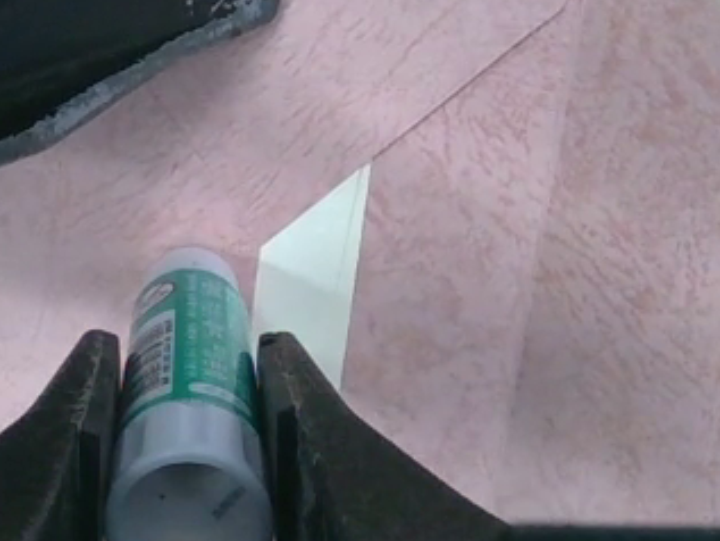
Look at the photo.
- Determine whether the spot at pixel (121, 1) or the spot at pixel (405, 276) is closer to the camera. Answer in a sentence.
- Pretty sure it's the spot at pixel (121, 1).
- how far away is the spot at pixel (541, 28) from the camera in this shot
Roughly is fine. Tell me briefly.
- Roughly 18 centimetres.
- Judge whether the spot at pixel (266, 358) lies more than 30 centimetres away from the camera.
- No.
- Based on this photo, what's the distance between the spot at pixel (266, 358) and the spot at pixel (405, 276)? Roughly is fine. Tell me briefly.
- About 5 centimetres.
- What is the distance between the spot at pixel (450, 248) and the spot at pixel (121, 1), measured point to point? Roughly is fine. Tell me briefly.
- roughly 8 centimetres
- What distance is the spot at pixel (405, 394) from the camera at? Roughly is fine. Tell me briefly.
- 19 centimetres or so.
- Find the distance between the spot at pixel (450, 248) and the camera. Roughly is fine. Tell me briefly.
- 19 centimetres from the camera.
